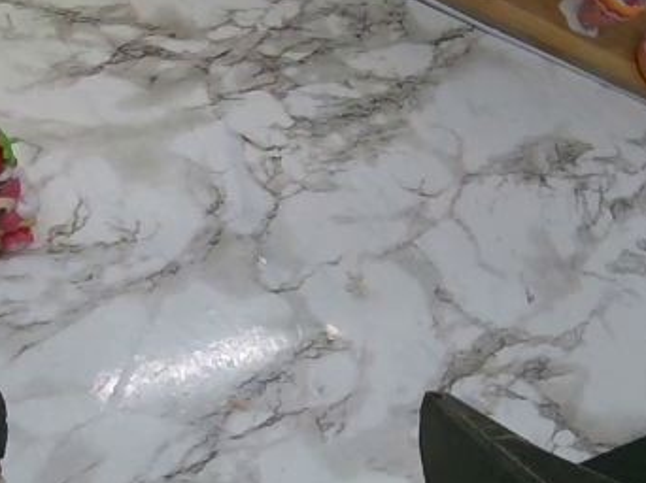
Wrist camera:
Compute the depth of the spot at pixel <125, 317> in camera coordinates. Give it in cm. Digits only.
36.9
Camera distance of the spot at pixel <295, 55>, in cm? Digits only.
49.1
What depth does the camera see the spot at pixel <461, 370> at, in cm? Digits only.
45.3
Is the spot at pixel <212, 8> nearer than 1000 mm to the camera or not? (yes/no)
Yes.
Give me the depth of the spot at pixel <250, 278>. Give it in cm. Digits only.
41.2
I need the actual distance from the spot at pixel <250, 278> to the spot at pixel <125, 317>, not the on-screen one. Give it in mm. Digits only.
76
